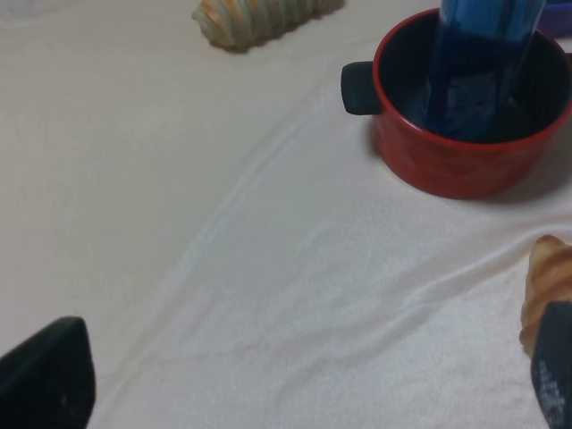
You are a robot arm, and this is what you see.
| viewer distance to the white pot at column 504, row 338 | not found |
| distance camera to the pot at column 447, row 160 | 15.3 inches |
